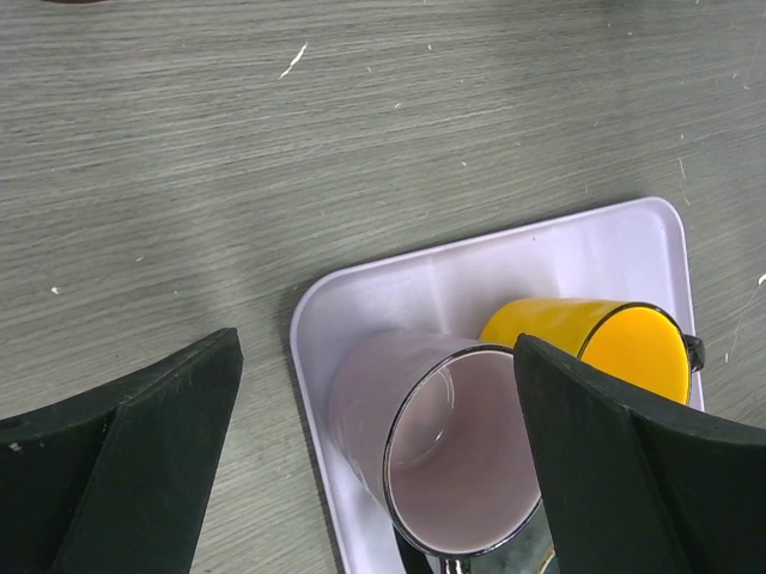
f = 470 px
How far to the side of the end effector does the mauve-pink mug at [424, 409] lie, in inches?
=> right: 1.0 in
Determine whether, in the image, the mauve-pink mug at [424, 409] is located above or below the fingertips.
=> below
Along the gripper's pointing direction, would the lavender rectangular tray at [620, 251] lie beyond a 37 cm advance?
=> no
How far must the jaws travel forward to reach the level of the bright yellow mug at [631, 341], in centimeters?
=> approximately 5.5 cm
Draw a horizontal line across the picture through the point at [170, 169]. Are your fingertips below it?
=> yes
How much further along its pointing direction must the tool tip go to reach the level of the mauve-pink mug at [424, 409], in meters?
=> approximately 0.036 m
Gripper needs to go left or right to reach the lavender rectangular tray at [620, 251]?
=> right
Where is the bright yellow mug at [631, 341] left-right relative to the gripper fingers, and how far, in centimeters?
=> right: 13.4 cm
